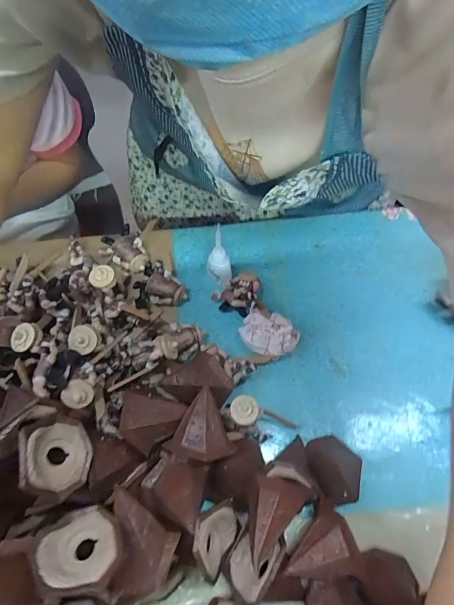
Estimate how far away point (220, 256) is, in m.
0.42
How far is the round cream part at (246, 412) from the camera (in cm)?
35.8
